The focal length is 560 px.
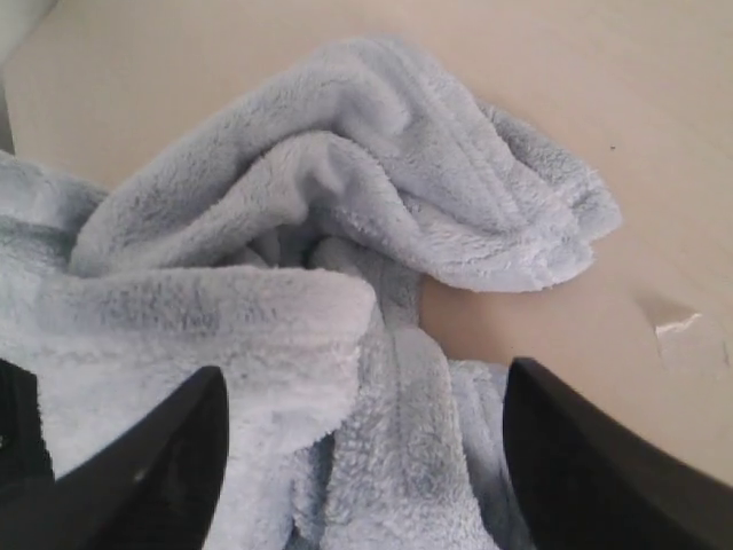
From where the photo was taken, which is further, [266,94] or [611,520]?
[266,94]

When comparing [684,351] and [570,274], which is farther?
[570,274]

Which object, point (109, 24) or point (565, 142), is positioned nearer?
point (565, 142)

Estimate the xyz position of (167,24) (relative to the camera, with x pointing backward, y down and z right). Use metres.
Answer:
(-0.464, -0.184, -0.160)

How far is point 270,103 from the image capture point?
0.22m

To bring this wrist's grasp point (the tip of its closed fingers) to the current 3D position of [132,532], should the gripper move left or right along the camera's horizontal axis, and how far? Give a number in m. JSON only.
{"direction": "left", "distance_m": 0.028}

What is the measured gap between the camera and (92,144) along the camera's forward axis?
0.46m

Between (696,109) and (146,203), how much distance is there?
0.21m

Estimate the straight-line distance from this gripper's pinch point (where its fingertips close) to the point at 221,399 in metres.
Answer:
0.03

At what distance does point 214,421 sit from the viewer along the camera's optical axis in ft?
0.34

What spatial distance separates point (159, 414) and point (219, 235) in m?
0.12

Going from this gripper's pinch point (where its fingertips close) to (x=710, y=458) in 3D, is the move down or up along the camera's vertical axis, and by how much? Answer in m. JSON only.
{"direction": "down", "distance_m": 0.033}

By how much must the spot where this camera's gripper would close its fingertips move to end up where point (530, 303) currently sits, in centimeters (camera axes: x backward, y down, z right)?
(-10.2, -1.1, 6.6)

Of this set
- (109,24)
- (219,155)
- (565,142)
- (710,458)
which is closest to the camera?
(710,458)

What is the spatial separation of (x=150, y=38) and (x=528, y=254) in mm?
387

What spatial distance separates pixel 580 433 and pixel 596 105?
0.19 m

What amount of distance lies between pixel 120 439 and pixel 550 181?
0.19 metres

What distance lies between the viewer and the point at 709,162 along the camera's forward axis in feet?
0.69

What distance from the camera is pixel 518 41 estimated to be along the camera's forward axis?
10.76 inches

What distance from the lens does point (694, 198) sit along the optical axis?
0.679 ft

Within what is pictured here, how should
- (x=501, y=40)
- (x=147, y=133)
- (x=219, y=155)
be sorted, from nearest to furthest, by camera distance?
(x=219, y=155), (x=501, y=40), (x=147, y=133)

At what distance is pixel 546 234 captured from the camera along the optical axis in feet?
0.73

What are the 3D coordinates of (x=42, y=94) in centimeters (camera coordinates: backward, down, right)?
(-54.9, -15.1, -30.9)

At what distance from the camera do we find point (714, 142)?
21.1 centimetres

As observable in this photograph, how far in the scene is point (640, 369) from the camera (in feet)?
0.64

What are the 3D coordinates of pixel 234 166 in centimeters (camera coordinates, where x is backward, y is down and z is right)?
(-21.5, -3.2, -5.0)

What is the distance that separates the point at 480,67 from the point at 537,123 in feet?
0.16
